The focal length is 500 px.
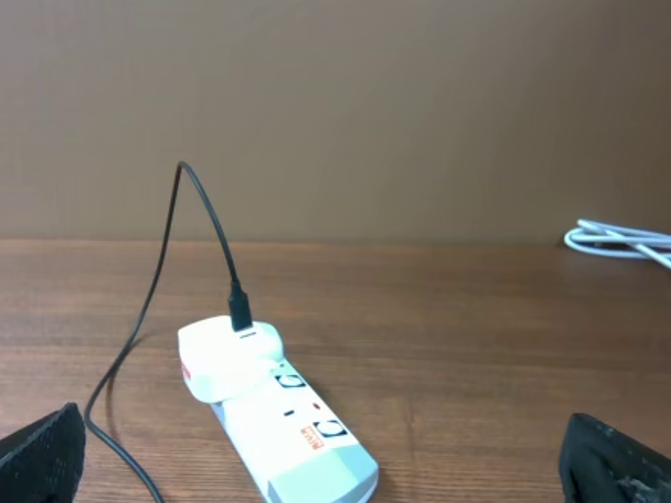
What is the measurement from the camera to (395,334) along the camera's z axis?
18.05 inches

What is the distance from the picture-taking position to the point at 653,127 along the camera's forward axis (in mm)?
603

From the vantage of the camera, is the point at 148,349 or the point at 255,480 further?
the point at 148,349

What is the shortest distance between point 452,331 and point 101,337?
0.323 m

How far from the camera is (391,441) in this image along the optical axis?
341mm

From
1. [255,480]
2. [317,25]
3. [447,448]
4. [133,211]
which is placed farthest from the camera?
[133,211]

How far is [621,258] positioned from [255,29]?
1.700 ft

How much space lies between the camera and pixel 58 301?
50.0 centimetres

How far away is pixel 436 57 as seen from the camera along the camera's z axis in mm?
564

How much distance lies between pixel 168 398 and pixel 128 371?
52 mm

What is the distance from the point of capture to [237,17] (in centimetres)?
54.1

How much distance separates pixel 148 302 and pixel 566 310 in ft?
1.397

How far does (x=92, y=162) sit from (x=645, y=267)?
689mm

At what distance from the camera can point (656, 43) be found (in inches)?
22.13

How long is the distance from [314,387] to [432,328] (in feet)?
0.459

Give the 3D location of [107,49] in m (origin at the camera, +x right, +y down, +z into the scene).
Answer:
(-0.259, -0.229, 0.552)

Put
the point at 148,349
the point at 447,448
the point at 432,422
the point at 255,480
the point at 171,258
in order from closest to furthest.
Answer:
the point at 255,480 → the point at 447,448 → the point at 432,422 → the point at 148,349 → the point at 171,258

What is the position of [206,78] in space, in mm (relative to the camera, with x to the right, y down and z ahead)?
(-149, -200, 568)

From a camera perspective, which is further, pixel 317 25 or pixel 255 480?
pixel 317 25

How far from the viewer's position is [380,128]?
1.960 ft

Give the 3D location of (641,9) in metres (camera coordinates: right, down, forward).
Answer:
(0.335, -0.265, 0.547)

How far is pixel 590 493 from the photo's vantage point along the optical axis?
8.6cm

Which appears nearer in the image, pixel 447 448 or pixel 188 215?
pixel 447 448
